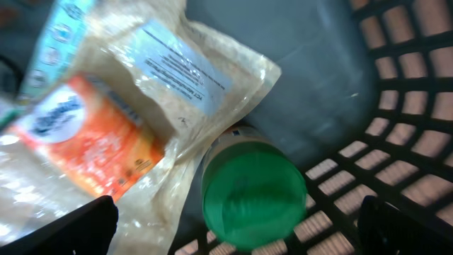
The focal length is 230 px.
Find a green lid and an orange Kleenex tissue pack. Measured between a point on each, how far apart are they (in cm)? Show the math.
Green lid: at (253, 188), depth ≈ 13.3 cm
Orange Kleenex tissue pack: at (82, 129), depth ≈ 14.5 cm
Difference in the image plane ≈ 11.3 cm
Depth difference = 14.5 − 13.3 = 1.2 cm
Straight-line distance = √(difference in the image plane² + depth difference²) = √(11.3² + 1.2²) = 11.4 cm
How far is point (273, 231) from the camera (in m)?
0.135
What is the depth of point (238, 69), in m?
0.196
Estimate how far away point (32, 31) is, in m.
0.174
